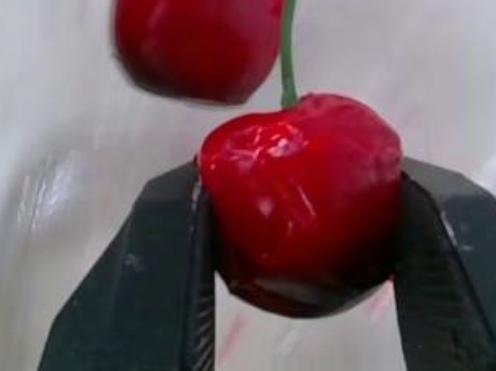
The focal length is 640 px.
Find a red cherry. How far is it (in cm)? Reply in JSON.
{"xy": [301, 179], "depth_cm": 7.9}
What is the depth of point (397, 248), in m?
0.084
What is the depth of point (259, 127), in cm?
8.6
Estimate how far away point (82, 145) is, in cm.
22.2
